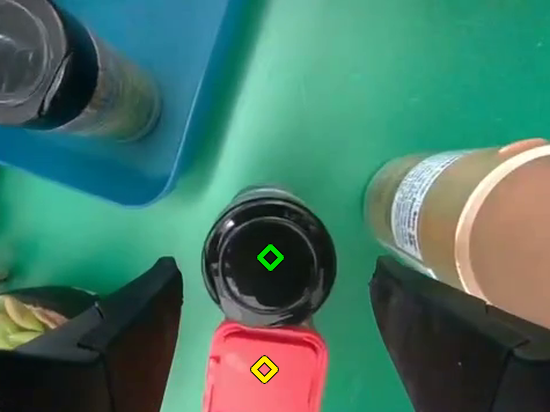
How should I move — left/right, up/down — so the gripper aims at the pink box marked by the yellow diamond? 0.1 cm left and 5.5 cm down
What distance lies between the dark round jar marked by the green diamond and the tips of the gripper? around 1.3 cm
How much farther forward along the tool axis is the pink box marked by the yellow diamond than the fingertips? around 2.3 cm
